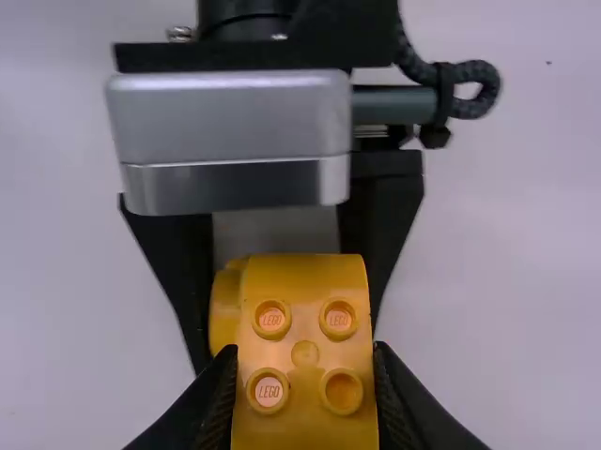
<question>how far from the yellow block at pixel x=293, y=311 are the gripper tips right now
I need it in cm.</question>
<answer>1.6</answer>
